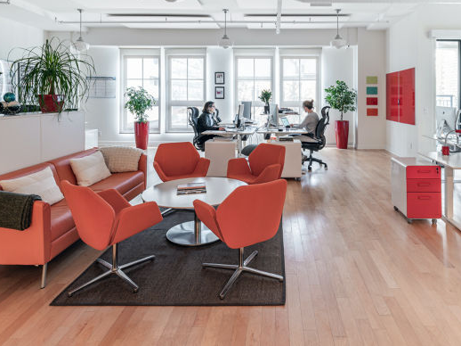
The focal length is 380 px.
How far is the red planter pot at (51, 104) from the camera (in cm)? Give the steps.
Opposite edges: (38, 103), (64, 103)
Physical size ≈ 29.3 cm
Size in pixels = 64 − 38 = 26 px
Depth = focal length × physical size / size in pixels = 380 × 29.3 / 26 = 428.2 cm
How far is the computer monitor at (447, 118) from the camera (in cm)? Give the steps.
Opposite edges: (440, 106), (440, 134)
Physical size ≈ 39.7 cm
Size in pixels = 134 − 106 = 28 px
Depth = focal length × physical size / size in pixels = 380 × 39.7 / 28 = 538.8 cm
